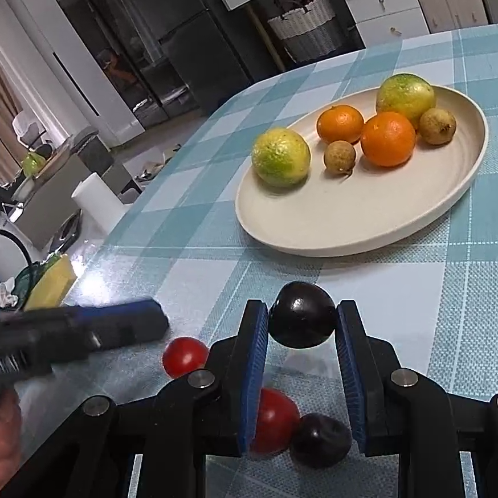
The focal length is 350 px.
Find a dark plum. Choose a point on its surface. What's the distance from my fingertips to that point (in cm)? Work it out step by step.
Where the fingertips would meet: at (302, 323), depth ≈ 12.9 cm
Dark plum: at (302, 315), depth ≈ 12.7 cm
Forward = object depth - fingertip depth = 12.7 - 12.9 = -0.2 cm
Right of the fingertips ≈ 0.0 cm
Down from the fingertips ≈ -0.4 cm
Distance = sqrt(forward^2 + right^2 + down^2) = sqrt((-0.2)^2 + 0.0^2 + (-0.4)^2) = 0.4 cm
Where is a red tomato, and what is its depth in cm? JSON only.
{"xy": [278, 419], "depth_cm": 15.1}
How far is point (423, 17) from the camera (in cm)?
167.2
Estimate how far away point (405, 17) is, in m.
1.719
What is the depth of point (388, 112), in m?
0.274
